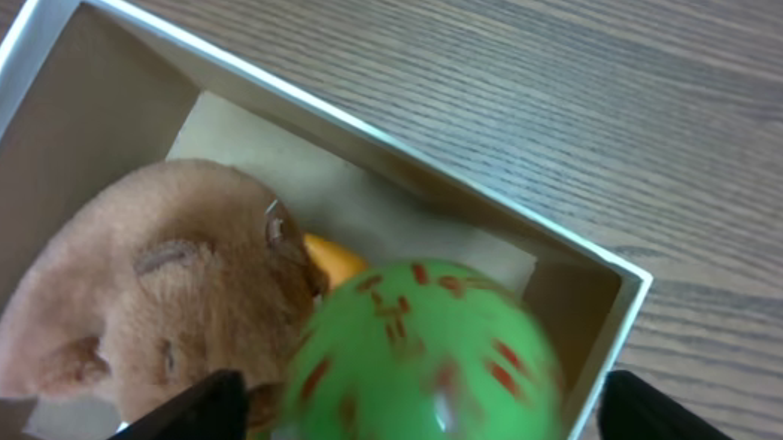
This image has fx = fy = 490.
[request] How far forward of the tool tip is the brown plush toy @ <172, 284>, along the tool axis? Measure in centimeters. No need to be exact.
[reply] 4
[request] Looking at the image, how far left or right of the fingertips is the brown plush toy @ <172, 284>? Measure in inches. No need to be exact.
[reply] 3 to the left
